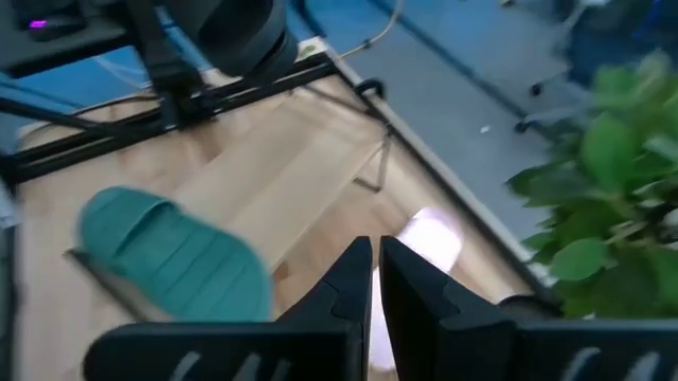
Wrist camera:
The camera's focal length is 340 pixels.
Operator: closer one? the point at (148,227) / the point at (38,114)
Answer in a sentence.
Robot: It looks like the point at (148,227) is nearer.
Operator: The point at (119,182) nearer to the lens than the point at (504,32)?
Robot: yes
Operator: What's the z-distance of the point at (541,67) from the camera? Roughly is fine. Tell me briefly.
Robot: About 239 cm from the camera.
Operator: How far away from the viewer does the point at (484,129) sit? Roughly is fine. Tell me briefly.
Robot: Around 202 cm.
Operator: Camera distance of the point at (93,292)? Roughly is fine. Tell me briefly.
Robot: Close to 55 cm.
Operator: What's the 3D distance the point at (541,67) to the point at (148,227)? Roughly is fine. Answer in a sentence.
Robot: The distance is about 272 cm.
